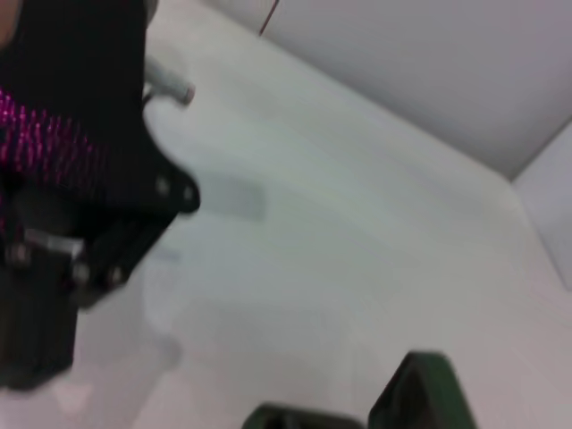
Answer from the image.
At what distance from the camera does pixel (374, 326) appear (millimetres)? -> 374 millimetres
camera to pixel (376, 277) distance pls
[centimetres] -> 41.7 centimetres
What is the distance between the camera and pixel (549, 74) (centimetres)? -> 61.2 centimetres
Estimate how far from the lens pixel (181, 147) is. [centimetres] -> 39.2 centimetres
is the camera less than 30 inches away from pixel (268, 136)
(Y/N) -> Y
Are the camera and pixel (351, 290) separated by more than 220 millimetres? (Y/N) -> Y
